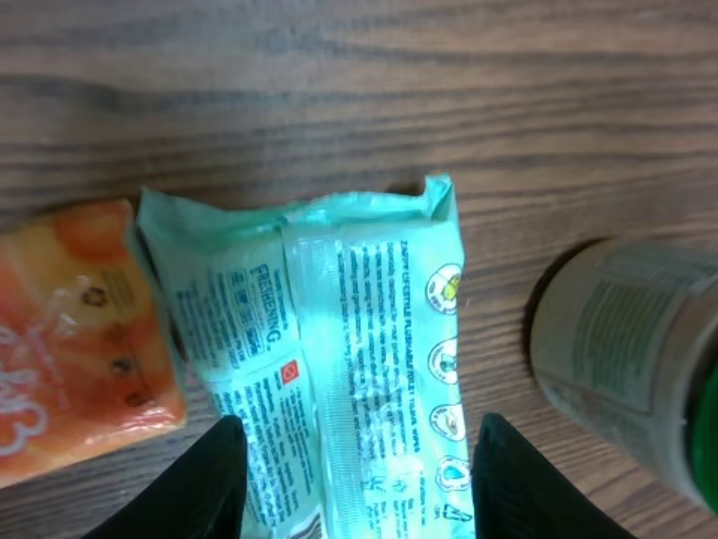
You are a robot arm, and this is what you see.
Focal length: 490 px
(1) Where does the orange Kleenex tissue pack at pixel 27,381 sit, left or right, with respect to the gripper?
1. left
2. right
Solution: 1. left
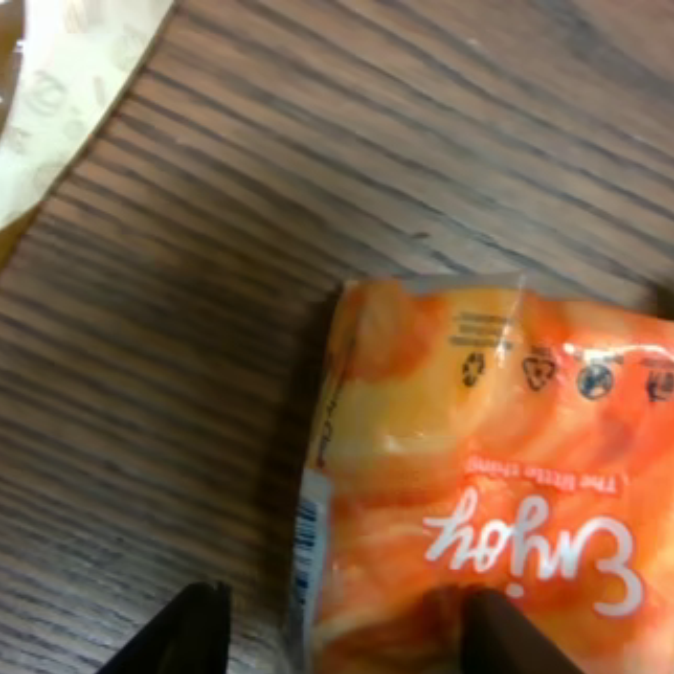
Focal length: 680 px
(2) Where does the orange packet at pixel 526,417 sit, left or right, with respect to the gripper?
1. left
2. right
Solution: 2. right
